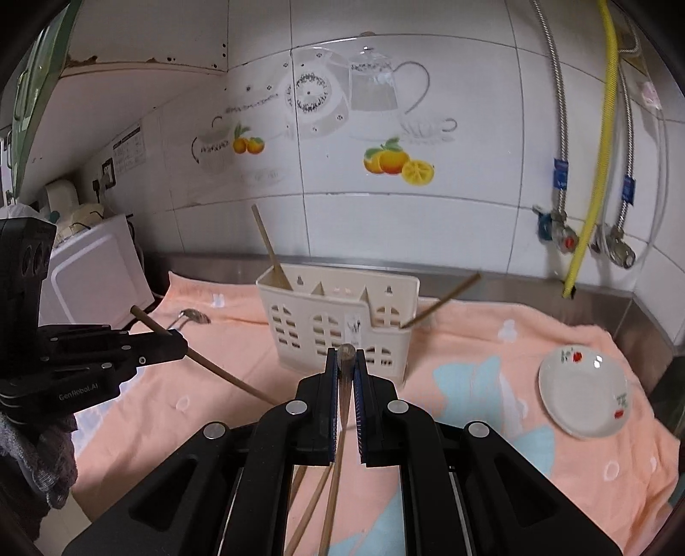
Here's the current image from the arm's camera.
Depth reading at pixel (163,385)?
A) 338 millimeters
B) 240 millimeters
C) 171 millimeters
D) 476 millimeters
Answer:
A)
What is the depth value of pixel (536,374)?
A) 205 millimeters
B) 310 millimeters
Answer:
B)
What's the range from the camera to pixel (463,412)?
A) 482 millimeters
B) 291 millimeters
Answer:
B)
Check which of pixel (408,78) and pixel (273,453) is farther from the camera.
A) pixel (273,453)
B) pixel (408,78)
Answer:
B)
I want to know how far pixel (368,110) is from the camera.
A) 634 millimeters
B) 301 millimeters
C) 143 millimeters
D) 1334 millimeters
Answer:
B)
